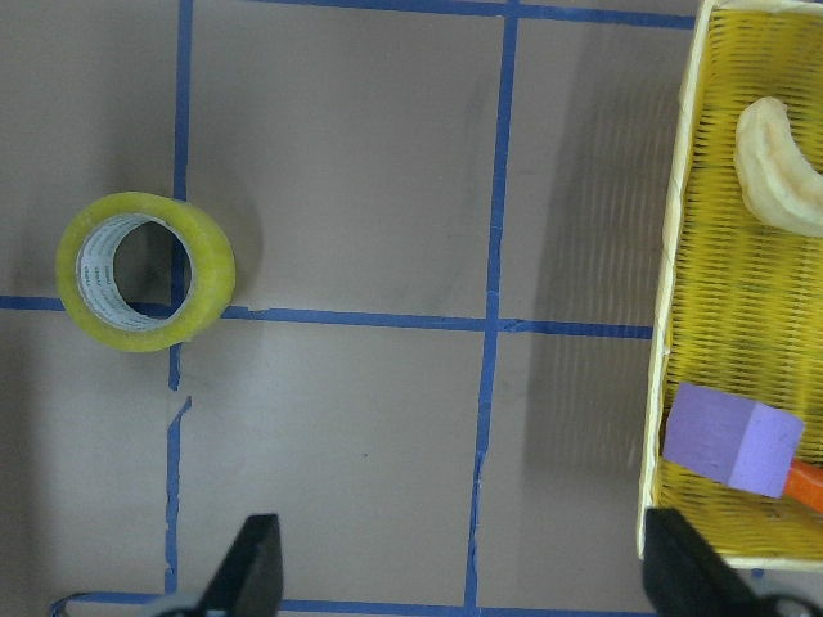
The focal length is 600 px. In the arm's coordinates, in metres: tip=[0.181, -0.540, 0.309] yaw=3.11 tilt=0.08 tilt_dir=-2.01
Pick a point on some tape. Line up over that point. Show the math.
Tape: pixel (95, 305)
Where the gripper would land: (421, 372)
Offset right in the image ≈ -0.227 m
Offset up in the image ≈ 0.060 m
Image right, in the arm's axes = (cos(yaw), sin(yaw)) = (cos(3.11), sin(3.11)) = (-1.000, 0.032)
Image up, in the arm's axes = (-sin(yaw), cos(yaw)) = (-0.032, -1.000)
Move = offset right · image right + offset up · image up = -0.227 · (-1.000, 0.032) + 0.060 · (-0.032, -1.000) = (0.225, -0.067) m
Target = tip + move = (0.181, -0.540) + (0.225, -0.067) = (0.406, -0.607) m
Distance to move = √(0.225² + (-0.067)²) = 0.235 m
Lined up already (within 0.02 m)? 0.235 ≥ 0.02, so no
